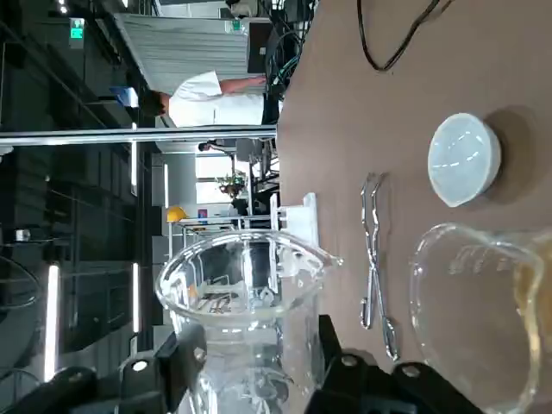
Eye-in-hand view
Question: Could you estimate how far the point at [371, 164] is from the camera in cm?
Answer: 45.6 centimeters

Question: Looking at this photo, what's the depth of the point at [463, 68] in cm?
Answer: 27.0 centimeters

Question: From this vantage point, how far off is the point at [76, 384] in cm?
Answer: 9.5 centimeters

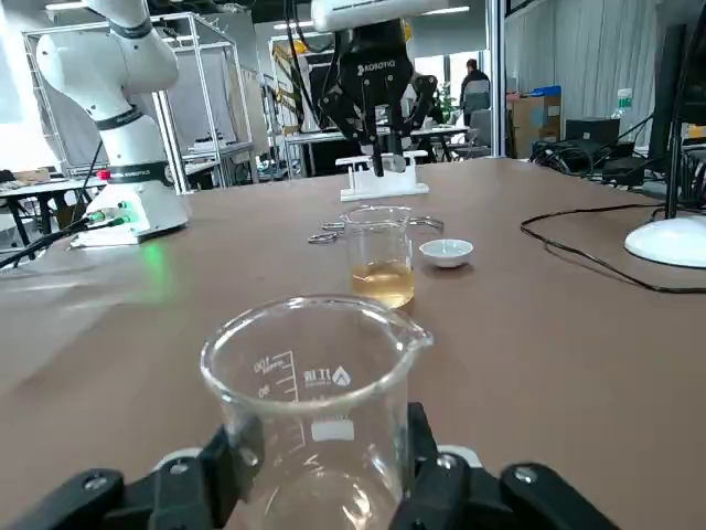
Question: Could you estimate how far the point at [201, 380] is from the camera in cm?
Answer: 36.6 centimeters

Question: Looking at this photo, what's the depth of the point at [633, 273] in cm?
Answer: 47.8 centimeters

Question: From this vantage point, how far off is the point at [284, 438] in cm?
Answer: 11.9 centimeters

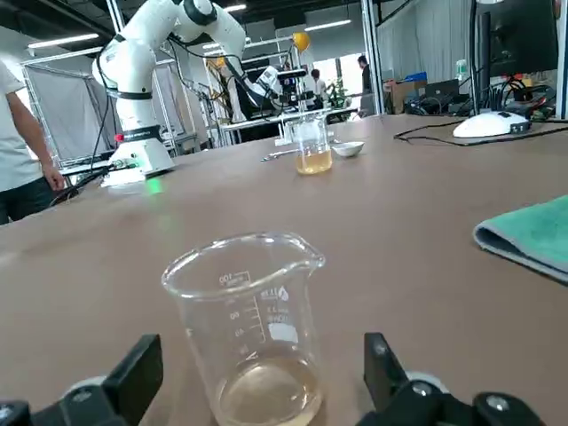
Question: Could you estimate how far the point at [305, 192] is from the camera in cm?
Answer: 52.7 centimeters

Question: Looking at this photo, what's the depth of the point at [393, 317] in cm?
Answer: 20.0 centimeters

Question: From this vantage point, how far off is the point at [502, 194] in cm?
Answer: 35.8 centimeters

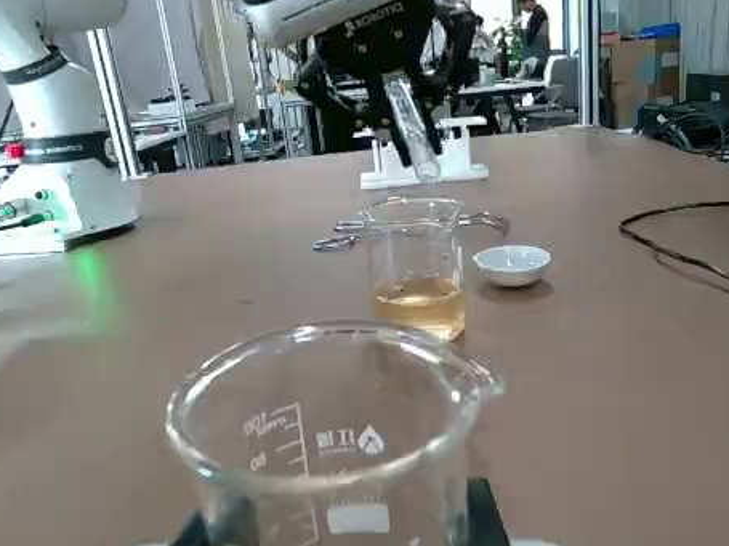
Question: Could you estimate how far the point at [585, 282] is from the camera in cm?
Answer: 54.5 centimeters

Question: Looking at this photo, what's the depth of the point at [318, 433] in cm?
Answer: 15.1 centimeters

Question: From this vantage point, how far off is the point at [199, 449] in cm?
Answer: 12.0 centimeters

